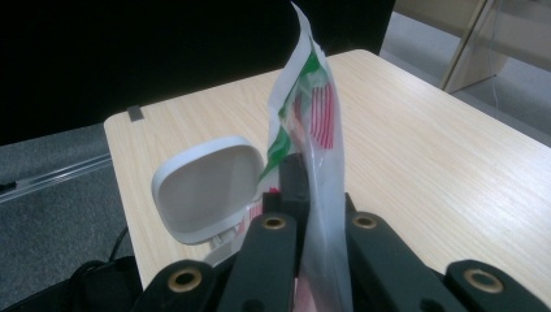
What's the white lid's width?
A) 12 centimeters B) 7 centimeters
B)
